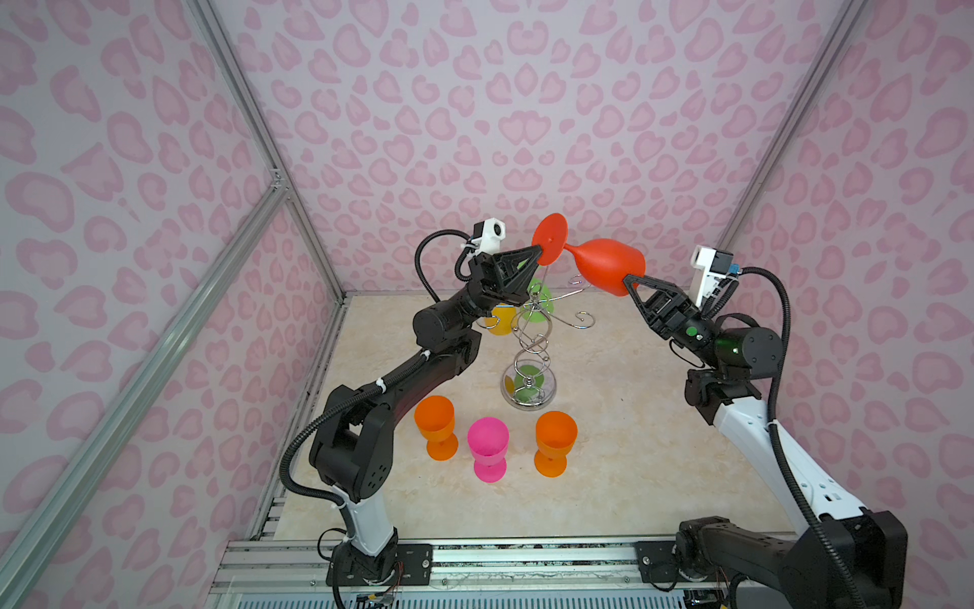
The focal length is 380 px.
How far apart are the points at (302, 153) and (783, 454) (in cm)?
109.5
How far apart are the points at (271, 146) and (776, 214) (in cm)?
122.2
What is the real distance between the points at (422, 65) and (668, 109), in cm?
54.7
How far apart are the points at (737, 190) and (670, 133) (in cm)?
26.7
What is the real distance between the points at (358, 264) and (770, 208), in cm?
114.4
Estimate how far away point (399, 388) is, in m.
0.527
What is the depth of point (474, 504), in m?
0.829
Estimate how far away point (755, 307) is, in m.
1.027
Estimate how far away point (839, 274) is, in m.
0.774
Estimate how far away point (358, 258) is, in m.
1.158
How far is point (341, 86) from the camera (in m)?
0.813
